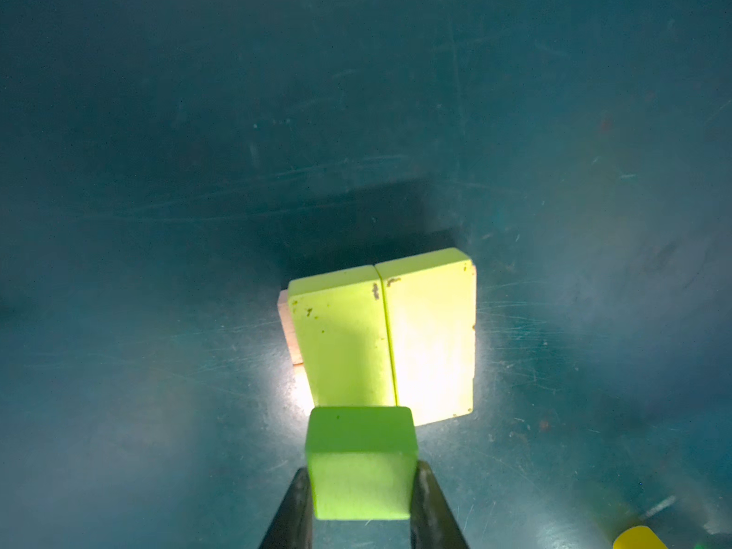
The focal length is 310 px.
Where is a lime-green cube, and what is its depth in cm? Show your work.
Pixel: (362, 449)
Opposite edges: (307, 463), (416, 463)
Size in the image = 416 - 307 = 109 px
Real size ≈ 3.0 cm
Depth = focal length × real size / size in the image = 310 × 3.0 / 109 = 8.5 cm
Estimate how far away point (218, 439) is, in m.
0.150
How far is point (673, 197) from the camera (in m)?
0.134
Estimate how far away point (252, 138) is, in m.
0.106
